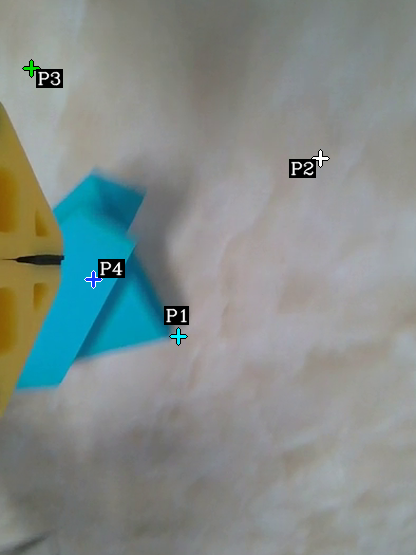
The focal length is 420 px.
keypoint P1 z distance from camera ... 0.192 meters
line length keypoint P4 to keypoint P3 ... 0.072 meters
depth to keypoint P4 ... 0.150 meters
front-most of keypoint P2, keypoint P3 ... keypoint P3
